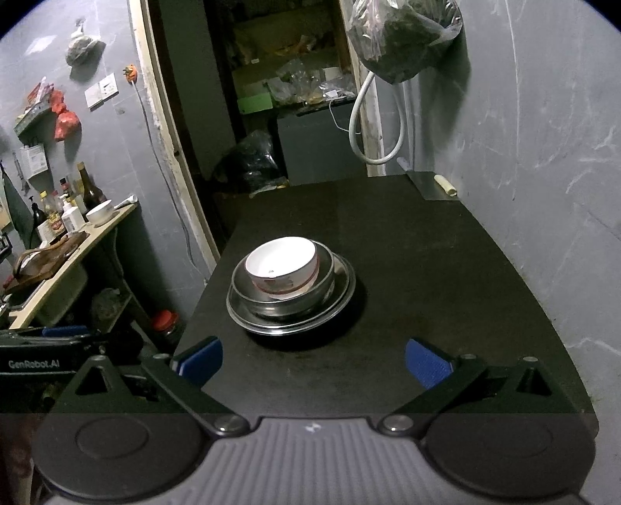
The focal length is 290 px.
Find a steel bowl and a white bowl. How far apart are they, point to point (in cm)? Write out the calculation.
Steel bowl: at (259, 304), depth ≈ 30.5 cm
White bowl: at (281, 265), depth ≈ 32.4 cm
Offset in the image plane ≈ 4.7 cm
Depth offset = 32.4 - 30.5 = 1.9 cm
Distance = √(offset in the image plane² + depth offset²) = √(4.7² + 1.9²) = 5.1 cm
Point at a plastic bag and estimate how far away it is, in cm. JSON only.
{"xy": [398, 37], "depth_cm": 36.5}
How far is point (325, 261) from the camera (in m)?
0.345
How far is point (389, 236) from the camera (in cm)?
47.2
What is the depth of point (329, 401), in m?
0.256
